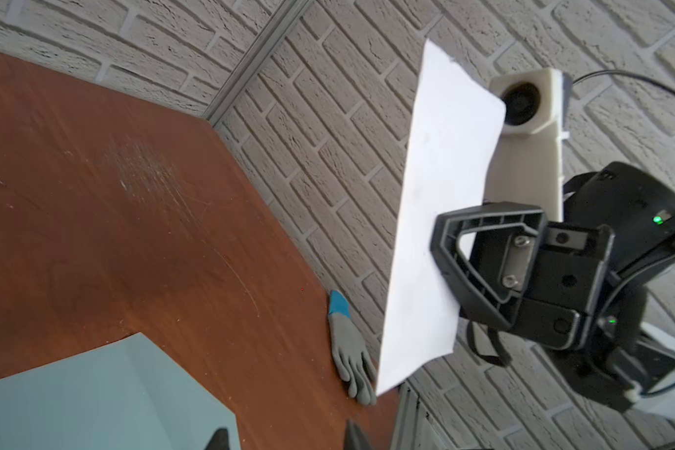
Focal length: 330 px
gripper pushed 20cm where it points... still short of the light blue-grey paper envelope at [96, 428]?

no

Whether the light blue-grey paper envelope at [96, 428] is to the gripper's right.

no

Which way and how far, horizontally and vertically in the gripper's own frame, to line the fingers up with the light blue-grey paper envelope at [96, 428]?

left 14.5cm / down 13.9cm

